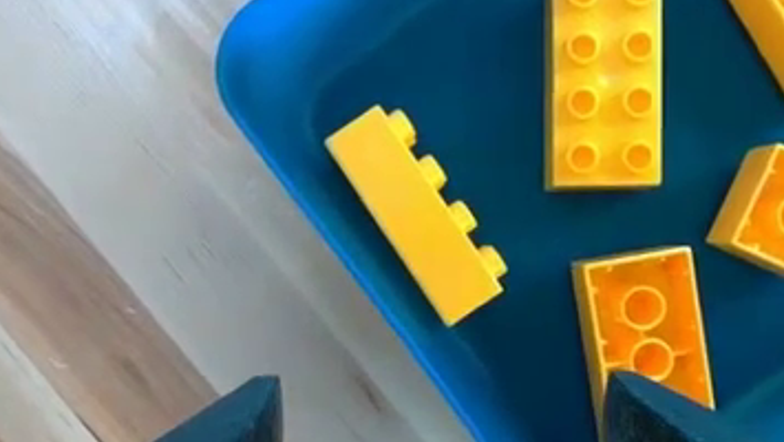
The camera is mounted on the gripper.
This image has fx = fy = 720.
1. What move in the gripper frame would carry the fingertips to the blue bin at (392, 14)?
0.7 centimeters left, 5.5 centimeters up and 14.7 centimeters forward.
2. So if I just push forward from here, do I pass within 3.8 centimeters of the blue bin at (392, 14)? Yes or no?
No.
